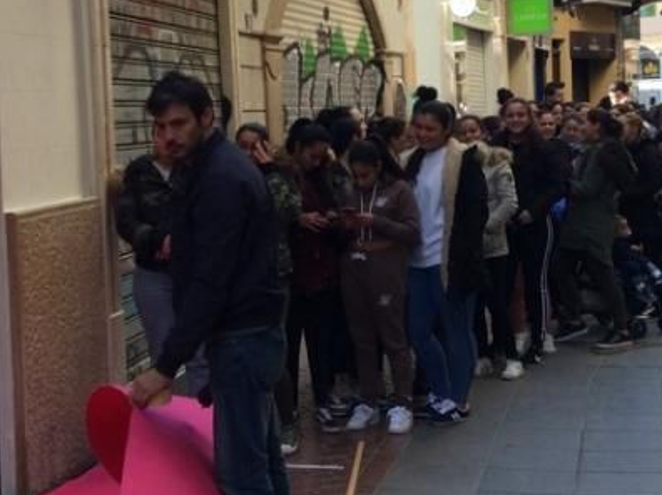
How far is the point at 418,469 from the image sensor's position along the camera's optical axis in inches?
263

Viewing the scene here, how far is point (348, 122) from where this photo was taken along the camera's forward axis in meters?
8.48

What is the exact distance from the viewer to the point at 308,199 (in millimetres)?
7356

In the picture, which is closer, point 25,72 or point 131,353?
point 25,72

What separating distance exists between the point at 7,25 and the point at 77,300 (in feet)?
4.76

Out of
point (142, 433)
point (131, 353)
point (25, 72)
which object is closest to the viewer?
point (142, 433)

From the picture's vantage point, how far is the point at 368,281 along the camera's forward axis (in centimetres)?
728

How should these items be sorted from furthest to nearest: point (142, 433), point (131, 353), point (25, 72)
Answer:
point (131, 353), point (25, 72), point (142, 433)

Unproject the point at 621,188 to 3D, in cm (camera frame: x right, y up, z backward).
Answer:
(202, 42, -937)

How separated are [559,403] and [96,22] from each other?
3511 mm

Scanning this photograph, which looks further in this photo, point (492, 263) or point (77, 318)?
point (492, 263)

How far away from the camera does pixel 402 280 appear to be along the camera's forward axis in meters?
7.29

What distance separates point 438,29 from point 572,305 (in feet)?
27.7

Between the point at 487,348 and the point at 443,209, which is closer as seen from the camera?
the point at 443,209

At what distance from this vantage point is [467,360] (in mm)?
7663

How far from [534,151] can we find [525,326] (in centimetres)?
123

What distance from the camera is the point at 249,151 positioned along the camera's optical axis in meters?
7.11

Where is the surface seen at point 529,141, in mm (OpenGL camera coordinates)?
(1313, 708, -8881)

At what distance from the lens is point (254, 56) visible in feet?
34.6

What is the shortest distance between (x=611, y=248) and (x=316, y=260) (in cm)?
297

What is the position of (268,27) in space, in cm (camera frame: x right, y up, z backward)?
(-52, 181, -1085)

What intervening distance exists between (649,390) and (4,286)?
4.15 m

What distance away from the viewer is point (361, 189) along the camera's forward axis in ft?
23.6
